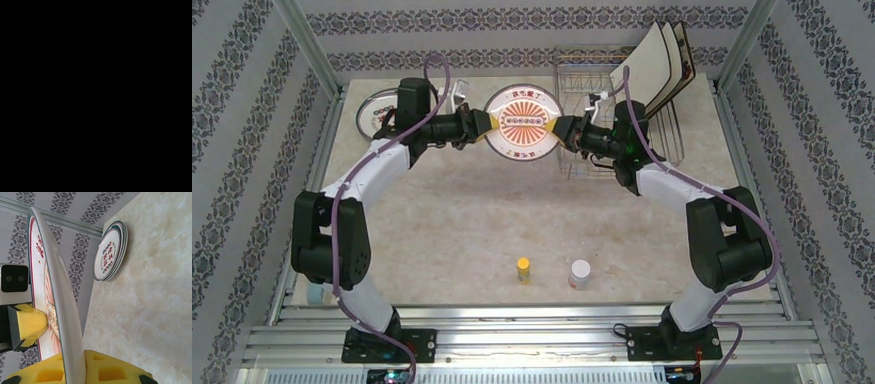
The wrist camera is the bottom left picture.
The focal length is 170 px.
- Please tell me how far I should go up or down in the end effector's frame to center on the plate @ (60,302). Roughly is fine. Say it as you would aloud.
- up four centimetres
